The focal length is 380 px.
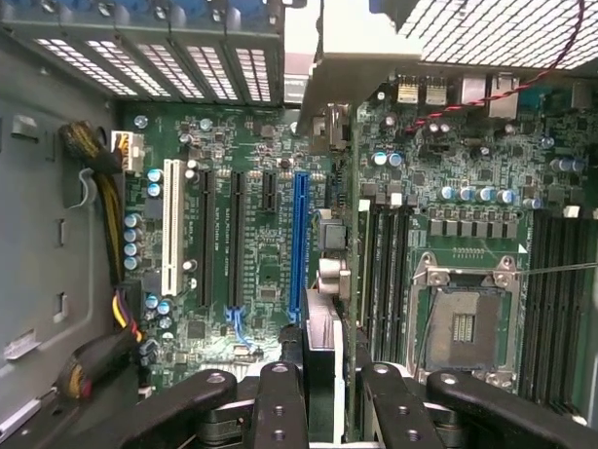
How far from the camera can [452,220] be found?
0.257 metres

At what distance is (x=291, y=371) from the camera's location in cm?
10.7

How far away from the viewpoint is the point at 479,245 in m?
0.260

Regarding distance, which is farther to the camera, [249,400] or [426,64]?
[426,64]

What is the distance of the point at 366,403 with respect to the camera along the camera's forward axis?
0.320 ft

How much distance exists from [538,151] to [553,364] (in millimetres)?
148

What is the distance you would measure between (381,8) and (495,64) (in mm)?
116

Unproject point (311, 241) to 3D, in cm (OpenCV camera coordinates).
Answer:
(0.8, 1.1, 25.4)

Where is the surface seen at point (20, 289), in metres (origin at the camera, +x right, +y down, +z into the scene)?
(-0.122, 0.029, 0.166)

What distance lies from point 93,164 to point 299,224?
12.3 centimetres

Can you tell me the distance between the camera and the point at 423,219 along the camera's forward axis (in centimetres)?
25.8

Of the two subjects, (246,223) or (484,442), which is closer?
(484,442)

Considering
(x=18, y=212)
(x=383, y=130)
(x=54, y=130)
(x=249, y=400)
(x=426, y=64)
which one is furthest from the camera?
(x=383, y=130)

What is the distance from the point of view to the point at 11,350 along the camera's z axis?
6.31 inches

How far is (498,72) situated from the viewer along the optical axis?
22.1cm

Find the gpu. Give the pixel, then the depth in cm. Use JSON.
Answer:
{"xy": [323, 346], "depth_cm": 11.7}

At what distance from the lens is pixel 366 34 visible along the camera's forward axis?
85 mm

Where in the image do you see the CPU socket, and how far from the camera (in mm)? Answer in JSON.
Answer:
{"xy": [464, 325], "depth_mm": 263}

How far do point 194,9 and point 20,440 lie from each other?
182mm
